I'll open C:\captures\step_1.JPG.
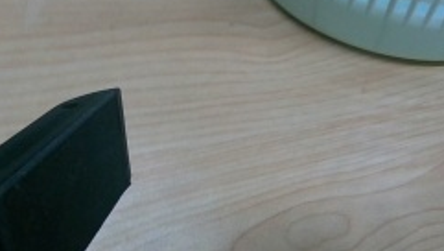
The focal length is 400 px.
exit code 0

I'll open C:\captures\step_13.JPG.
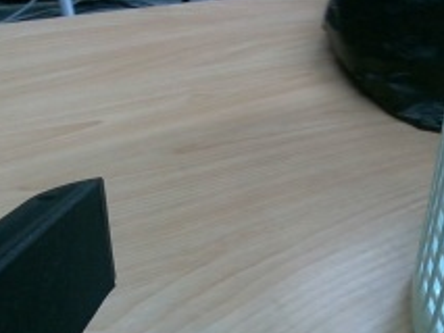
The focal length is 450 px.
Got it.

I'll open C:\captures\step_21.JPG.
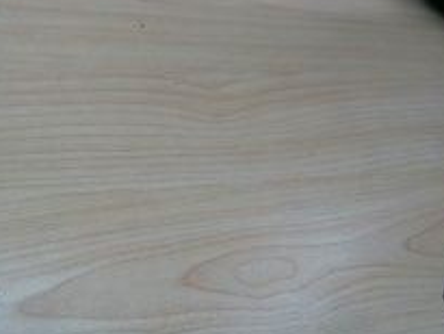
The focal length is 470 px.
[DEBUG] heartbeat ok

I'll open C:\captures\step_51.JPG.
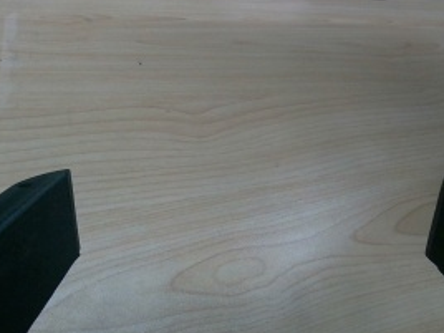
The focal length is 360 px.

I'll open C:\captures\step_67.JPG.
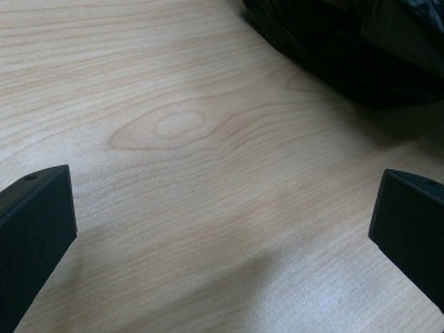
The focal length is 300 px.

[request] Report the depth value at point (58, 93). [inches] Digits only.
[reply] 4.8
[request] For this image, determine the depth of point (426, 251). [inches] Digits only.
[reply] 3.0
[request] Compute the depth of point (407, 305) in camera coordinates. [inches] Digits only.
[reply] 5.0
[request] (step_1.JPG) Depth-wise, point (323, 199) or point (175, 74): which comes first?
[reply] point (323, 199)
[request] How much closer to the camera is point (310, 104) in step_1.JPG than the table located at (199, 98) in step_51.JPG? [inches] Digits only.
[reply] 2.9
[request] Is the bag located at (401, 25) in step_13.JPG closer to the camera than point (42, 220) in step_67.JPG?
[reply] No
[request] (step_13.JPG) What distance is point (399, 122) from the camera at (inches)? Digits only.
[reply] 12.8
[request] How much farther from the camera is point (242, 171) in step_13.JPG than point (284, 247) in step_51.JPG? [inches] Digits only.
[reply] 4.3
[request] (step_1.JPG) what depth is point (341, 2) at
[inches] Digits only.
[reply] 7.5
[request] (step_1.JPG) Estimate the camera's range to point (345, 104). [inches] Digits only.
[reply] 7.3
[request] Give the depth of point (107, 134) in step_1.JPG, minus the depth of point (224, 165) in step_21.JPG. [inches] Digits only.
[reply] -5.1
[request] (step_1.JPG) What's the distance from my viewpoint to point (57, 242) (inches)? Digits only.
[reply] 2.9
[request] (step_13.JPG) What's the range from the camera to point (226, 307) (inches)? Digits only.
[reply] 8.2
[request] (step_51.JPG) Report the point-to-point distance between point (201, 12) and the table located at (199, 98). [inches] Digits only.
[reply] 6.6
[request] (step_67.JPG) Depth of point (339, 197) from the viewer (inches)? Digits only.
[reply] 5.6
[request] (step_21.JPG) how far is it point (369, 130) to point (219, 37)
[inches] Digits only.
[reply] 4.5
